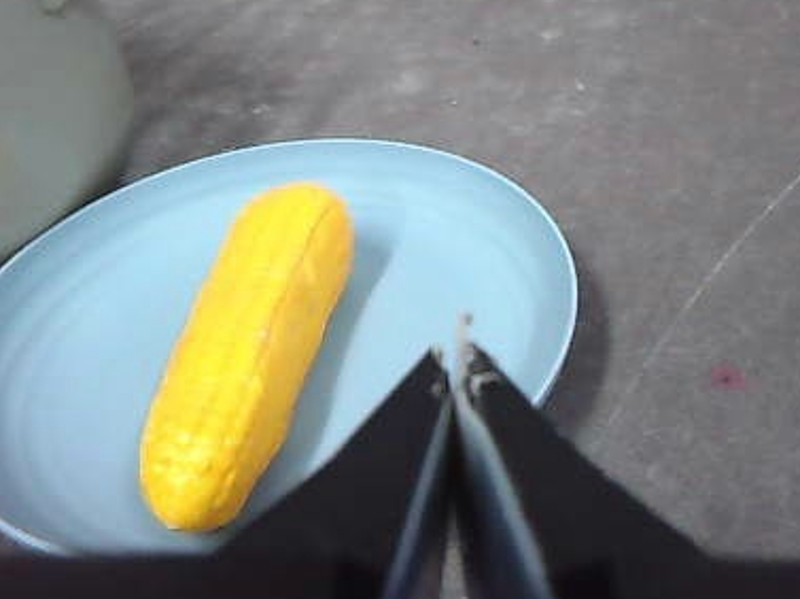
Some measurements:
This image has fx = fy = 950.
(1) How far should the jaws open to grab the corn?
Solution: 1.5 inches
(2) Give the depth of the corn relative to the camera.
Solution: 10.7 inches
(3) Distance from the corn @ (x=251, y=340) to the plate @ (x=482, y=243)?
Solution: 4.2 inches
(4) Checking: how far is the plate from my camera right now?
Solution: 13.8 inches
